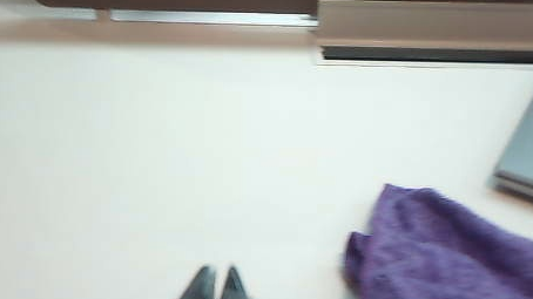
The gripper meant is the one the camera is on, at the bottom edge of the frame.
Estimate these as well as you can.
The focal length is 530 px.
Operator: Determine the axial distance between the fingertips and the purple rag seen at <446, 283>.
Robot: 6 in
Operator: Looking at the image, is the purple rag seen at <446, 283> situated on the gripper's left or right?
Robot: Right
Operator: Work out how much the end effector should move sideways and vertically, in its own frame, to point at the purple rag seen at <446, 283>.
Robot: Right by 4 in, down by 7 in
